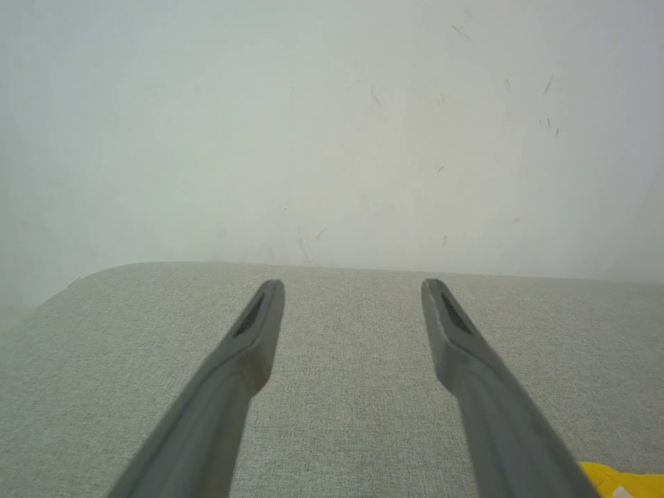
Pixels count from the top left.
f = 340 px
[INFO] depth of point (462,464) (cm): 21.0
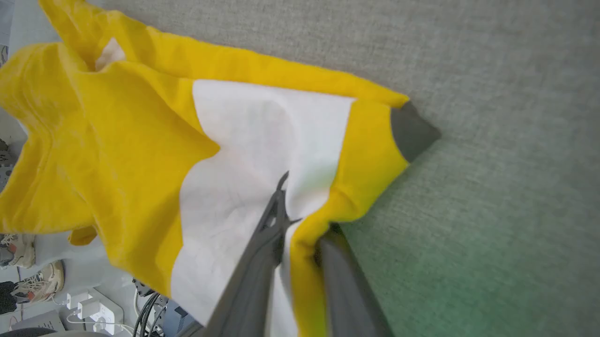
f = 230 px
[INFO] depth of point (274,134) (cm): 8.8
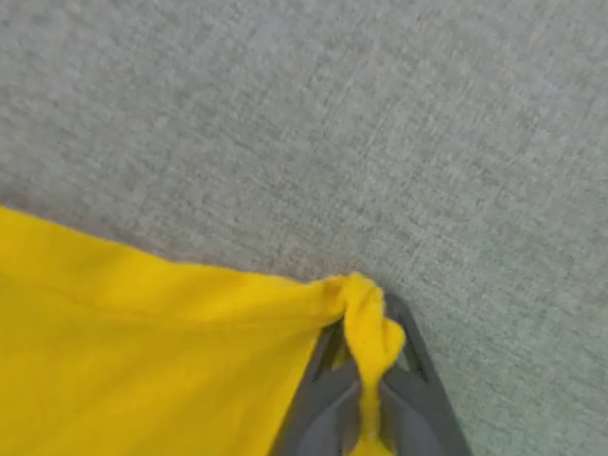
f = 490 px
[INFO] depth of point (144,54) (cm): 9.6
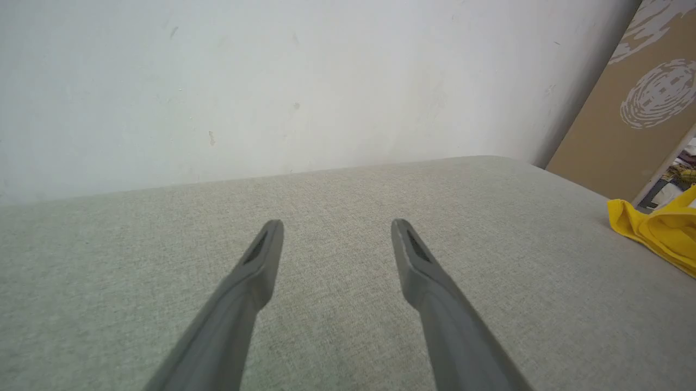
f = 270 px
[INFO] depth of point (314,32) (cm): 37.8
